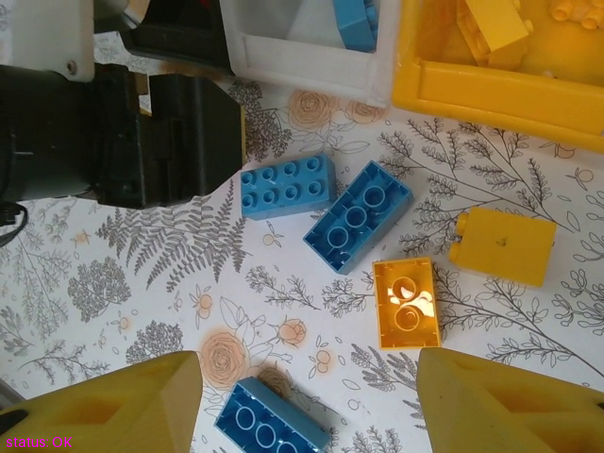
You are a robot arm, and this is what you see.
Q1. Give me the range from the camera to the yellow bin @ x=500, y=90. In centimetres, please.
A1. 18.2 cm

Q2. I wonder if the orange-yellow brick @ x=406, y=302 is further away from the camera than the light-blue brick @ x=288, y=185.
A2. No

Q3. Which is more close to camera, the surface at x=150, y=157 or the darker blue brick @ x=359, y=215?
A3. The surface at x=150, y=157

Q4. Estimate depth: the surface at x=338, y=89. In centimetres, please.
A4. 22.8 cm

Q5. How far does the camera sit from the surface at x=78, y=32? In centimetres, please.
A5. 15.3 cm

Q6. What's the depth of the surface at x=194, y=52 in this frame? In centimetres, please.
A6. 27.6 cm

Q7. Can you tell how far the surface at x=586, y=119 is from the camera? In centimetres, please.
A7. 16.9 cm

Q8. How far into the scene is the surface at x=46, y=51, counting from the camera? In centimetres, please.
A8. 16.1 cm

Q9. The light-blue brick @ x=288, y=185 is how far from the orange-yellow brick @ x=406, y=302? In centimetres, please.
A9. 10.3 cm

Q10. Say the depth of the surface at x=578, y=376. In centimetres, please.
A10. 18.2 cm

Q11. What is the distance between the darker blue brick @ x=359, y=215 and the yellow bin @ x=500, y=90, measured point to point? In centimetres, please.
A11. 9.9 cm

